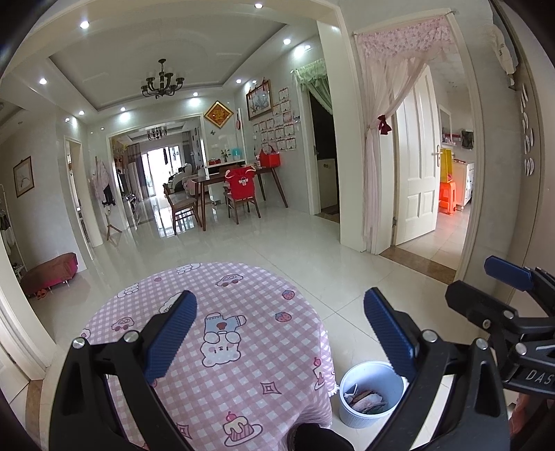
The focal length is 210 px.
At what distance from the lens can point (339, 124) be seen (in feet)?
5.459

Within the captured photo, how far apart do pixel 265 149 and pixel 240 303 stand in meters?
3.578

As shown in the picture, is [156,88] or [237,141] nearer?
[156,88]

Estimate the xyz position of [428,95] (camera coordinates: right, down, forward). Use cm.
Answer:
(156.7, -144.0, 148.8)

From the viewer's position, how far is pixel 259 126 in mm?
3542

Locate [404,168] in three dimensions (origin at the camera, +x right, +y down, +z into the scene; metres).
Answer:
(1.144, -0.584, 1.654)

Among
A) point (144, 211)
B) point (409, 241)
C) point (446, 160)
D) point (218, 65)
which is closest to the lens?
point (409, 241)

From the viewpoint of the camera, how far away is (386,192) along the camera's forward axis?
5.433ft

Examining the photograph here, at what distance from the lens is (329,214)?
118.61 inches

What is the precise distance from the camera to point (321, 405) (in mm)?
256

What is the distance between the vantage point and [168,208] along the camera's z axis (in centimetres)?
453.2

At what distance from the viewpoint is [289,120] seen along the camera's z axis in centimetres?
281.2

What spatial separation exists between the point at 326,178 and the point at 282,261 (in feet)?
5.547

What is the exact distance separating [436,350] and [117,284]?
254.9 cm

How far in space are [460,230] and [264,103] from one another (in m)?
3.548

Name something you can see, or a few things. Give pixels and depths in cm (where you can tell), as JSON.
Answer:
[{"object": "white ribbed trash bin", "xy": [367, 396], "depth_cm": 64.1}, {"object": "pink curtain", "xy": [373, 168], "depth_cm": 155.1}, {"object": "low red bench", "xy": [48, 273]}, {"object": "round table", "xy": [222, 347], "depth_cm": 31.6}]

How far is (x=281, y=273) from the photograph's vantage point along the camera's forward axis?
1.770m

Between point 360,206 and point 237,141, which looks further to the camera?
point 237,141
